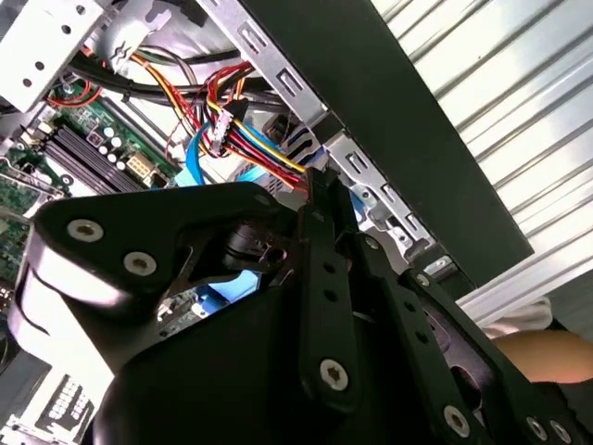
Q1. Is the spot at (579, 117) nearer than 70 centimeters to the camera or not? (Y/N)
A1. Y.

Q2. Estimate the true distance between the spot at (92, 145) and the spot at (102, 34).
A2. About 10.5 centimeters.

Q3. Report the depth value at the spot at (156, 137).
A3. Approximately 32.5 centimeters.

